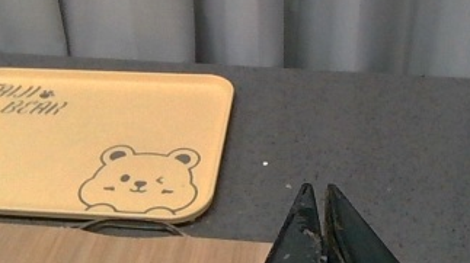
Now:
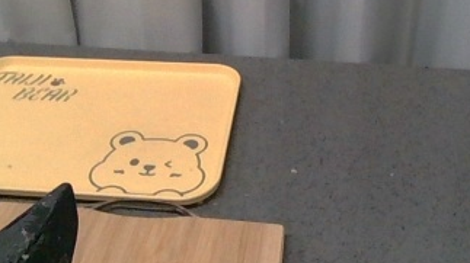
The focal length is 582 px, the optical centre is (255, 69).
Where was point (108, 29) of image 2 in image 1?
[99, 39]
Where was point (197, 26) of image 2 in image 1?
[189, 35]
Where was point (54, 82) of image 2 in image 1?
[43, 94]
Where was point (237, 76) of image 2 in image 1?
[230, 86]
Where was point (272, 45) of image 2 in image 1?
[266, 54]
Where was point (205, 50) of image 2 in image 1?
[198, 59]
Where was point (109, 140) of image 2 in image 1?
[99, 155]
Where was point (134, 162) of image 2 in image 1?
[125, 178]
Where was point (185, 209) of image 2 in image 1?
[176, 228]
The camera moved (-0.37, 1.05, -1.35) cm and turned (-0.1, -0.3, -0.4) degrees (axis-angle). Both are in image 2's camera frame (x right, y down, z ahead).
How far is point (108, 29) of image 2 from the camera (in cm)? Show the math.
Match in image 1: (99, 39)
Lens distortion: small
Corrected for the turn = (99, 39) rotated by (0.1, 0.3, 0.4) degrees = (102, 37)
Shift in y = 37 - 29 = 8 px, too small to triangulate
Depth ≈ 72.9 cm
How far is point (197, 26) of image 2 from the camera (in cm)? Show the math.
Match in image 1: (189, 35)
Lens distortion: small
Corrected for the turn = (189, 35) rotated by (0.1, 0.3, 0.4) degrees = (192, 34)
Shift in y = 34 - 26 = 8 px, too small to triangulate
Depth ≈ 72.2 cm
